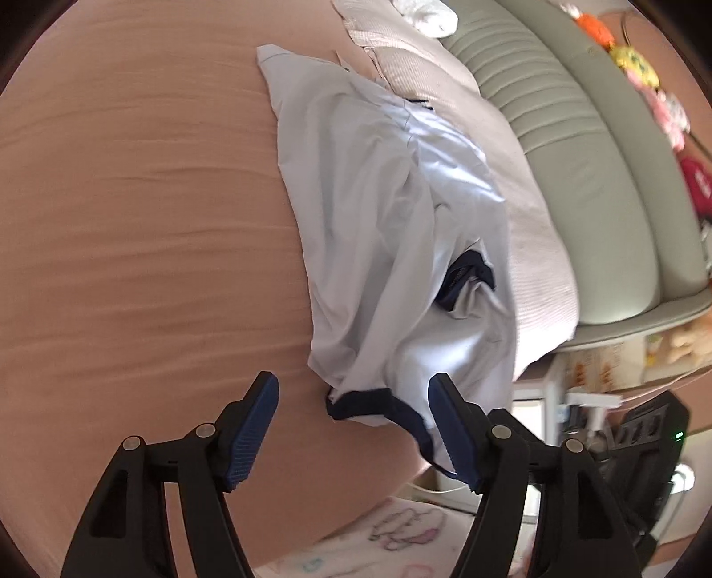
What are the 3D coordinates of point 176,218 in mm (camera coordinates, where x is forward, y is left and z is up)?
(137, 108, 52)

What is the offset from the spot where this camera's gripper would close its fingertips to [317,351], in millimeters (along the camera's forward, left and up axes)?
(45, 23, 3)

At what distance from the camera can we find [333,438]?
17.4 centimetres

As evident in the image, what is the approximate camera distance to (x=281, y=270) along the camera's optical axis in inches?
6.94

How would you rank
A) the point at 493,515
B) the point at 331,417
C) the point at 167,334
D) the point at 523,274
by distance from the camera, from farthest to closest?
the point at 523,274, the point at 331,417, the point at 167,334, the point at 493,515

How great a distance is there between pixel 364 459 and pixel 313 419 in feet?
0.187

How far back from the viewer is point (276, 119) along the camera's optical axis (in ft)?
0.642

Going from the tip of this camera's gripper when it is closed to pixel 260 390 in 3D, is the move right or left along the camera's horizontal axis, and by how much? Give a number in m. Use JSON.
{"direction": "left", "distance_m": 0.034}

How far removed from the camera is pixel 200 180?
0.149 meters

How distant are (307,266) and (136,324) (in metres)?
0.121

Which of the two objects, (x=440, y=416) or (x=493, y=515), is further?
(x=440, y=416)

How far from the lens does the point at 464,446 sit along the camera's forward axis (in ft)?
0.240

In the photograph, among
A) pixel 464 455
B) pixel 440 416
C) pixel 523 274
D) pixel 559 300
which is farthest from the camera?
pixel 559 300

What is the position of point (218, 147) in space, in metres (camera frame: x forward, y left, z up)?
(0.160, 0.099, 0.114)

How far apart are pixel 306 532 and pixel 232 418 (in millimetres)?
142

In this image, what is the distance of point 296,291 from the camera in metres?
0.180

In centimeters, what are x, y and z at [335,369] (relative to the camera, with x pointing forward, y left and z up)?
(17.9, 1.2, -4.4)

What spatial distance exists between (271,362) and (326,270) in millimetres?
74

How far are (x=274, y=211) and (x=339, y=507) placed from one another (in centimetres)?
22.4

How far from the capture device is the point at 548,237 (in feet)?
1.519

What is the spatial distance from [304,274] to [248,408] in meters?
0.117

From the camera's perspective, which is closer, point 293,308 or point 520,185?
point 293,308

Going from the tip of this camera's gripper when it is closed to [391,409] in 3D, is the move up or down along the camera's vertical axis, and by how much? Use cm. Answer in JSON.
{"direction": "down", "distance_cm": 3.2}

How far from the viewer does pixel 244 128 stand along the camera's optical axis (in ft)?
0.576

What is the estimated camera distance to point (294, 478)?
0.490ft

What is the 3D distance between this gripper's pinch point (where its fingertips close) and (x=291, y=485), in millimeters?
95

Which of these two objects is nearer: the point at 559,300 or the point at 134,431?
the point at 134,431
